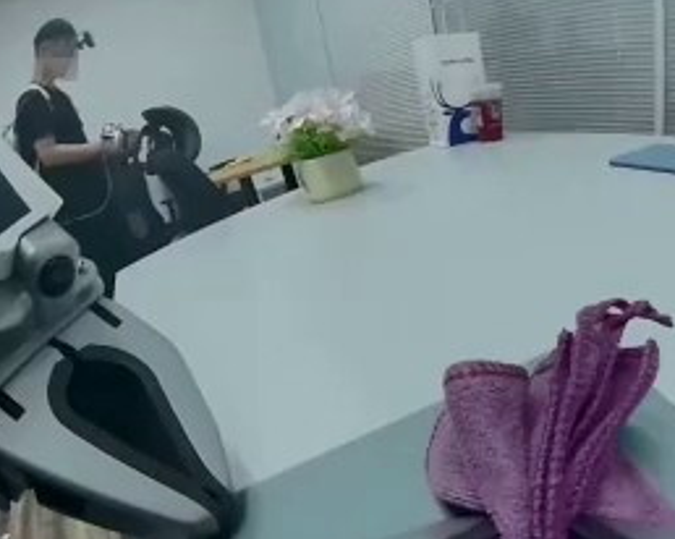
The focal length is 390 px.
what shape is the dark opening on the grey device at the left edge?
It's a rounded teardrop shape with a thick black rim.
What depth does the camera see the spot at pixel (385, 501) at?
About 5.8 in
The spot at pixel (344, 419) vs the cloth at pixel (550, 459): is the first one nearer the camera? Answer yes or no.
No
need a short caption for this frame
Robot workspace at a white table
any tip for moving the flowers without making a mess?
Grip the pot by its sides and keep it upright, staying clear of the petals.
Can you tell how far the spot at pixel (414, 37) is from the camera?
About 79.0 in
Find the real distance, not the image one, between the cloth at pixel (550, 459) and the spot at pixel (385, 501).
About 3.5 in
